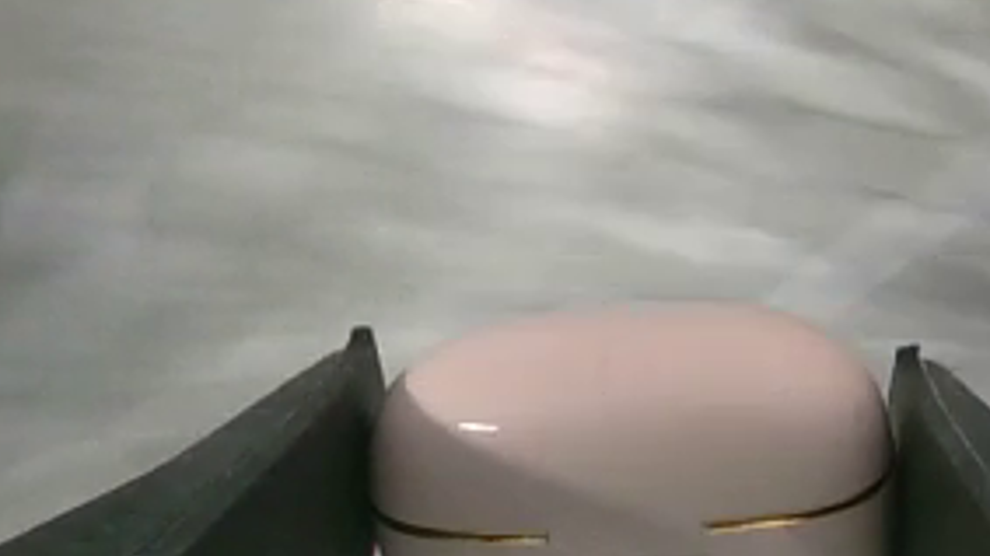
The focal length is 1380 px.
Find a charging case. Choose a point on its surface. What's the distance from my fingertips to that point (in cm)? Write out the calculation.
Where the fingertips would meet: at (633, 391), depth: about 14.9 cm
Charging case: at (631, 498), depth: about 12.7 cm
Forward = object depth - fingertip depth = 12.7 - 14.9 = -2.2 cm
Right of the fingertips: about 0.1 cm
Down from the fingertips: about 0.7 cm
Distance = sqrt(forward^2 + right^2 + down^2) = sqrt((-2.2)^2 + 0.1^2 + 0.7^2) = 2.3 cm
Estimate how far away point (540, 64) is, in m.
0.237
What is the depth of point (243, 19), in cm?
24.7
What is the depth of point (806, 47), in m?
0.226
